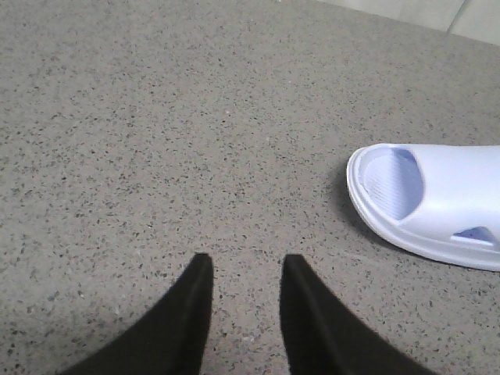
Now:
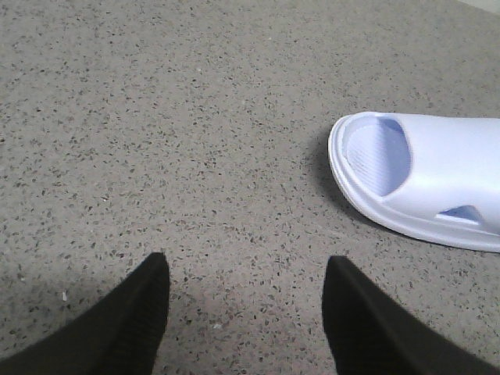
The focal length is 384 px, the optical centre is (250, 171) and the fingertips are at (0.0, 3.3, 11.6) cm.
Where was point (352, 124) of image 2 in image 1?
[367, 155]
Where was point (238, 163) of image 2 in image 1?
[265, 193]
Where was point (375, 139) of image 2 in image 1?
[390, 168]
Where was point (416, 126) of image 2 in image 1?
[427, 155]
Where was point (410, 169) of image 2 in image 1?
[423, 194]
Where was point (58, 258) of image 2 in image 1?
[111, 277]
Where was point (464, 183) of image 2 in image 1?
[475, 206]
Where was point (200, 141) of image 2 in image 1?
[230, 174]
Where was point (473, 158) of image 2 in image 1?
[483, 182]
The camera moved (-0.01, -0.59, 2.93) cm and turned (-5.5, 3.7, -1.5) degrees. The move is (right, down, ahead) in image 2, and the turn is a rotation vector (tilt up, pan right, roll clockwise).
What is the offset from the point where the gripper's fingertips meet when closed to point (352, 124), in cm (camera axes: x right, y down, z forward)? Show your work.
Match in image 1: (367, 155)
Lens distortion: small
Without the rotation = (367, 155) rotated by (5.5, -3.7, 1.5) degrees = (342, 121)
Parallax in x = 342 - 352 = -10 px
Pixels from centre = 342 - 250 = 92 px
Depth = (focal length · move right - pixels from centre · move ahead) / parallax = (384 · (-0.01) - 92 · 2.93) / (-10) = (-3.84 - 269.56) / (-10) = -273.4 / (-10) = 27.3 cm
Right of the camera = (x - centre x) · depth / focal length = (352 - 250) · 27.3 / 384 = 7.3 cm
Down from the camera = (y - centre y) · depth / focal length = (124 - 171) · 27.3 / 384 = -3.3 cm
From the fingertips = (right, down, depth) - fingertips = (7.3, -3.3, 27.3) - (0.0, 3.3, 11.6) = (7.3, -6.6, 15.7) cm
Between the fingers? no
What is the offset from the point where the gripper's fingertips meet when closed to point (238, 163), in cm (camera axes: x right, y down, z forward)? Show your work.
Match in image 1: (265, 193)
Lens distortion: small
Without the rotation = (265, 193) rotated by (5.5, -3.7, 1.5) degrees = (240, 156)
Parallax in y = 156 - 163 = -7 px, too small to triangulate
Depth by eye ≈ 26.1 cm
Right of the camera = (x - centre x) · depth / focal length = (238 - 250) · 26.1 / 384 = -0.8 cm
Down from the camera = (y - centre y) · depth / focal length = (163 - 171) · 26.1 / 384 = -0.5 cm
From the fingertips = (right, down, depth) - fingertips = (-0.8, -0.5, 26.1) - (0.0, 3.3, 11.6) = (-0.8, -3.8, 14.5) cm
Between the fingers? no
